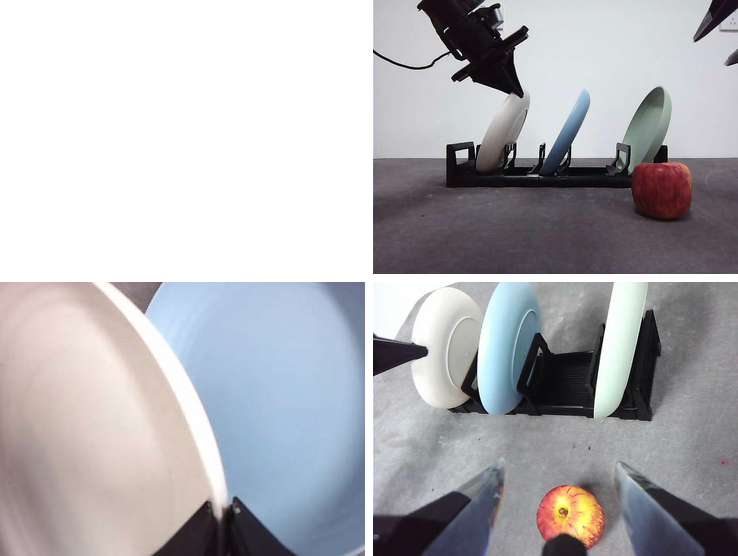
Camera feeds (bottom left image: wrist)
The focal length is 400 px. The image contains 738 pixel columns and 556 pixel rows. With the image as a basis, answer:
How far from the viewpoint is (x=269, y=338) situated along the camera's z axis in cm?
25.1

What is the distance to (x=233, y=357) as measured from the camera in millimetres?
272

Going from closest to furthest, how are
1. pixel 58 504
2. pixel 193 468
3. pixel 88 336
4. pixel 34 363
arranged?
pixel 193 468 < pixel 88 336 < pixel 34 363 < pixel 58 504

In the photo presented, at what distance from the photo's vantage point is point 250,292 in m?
0.252

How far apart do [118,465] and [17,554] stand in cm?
11.0

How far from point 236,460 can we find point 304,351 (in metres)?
0.087

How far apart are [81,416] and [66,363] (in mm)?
23

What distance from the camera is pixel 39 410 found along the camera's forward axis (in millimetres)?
197

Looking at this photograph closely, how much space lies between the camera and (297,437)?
244 millimetres

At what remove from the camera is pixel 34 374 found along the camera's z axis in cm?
19.0

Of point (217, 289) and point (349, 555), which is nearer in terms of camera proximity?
point (349, 555)

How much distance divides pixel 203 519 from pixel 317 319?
0.529ft

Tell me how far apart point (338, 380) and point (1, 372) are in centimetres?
17.8

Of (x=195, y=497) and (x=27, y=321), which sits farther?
(x=27, y=321)

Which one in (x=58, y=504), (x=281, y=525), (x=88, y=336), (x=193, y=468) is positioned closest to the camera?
(x=193, y=468)

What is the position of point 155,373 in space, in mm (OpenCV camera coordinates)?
(-9, -16, 141)

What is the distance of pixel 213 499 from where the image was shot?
0.117 meters

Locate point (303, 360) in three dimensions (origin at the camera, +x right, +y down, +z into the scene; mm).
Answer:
(73, -36, 238)

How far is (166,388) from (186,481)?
34mm

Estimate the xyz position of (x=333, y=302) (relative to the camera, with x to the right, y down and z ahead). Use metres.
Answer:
(0.084, -0.065, 0.219)

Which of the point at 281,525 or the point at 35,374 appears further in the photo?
the point at 281,525

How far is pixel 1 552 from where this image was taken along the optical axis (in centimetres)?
24.1

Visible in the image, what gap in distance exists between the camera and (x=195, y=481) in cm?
14.0
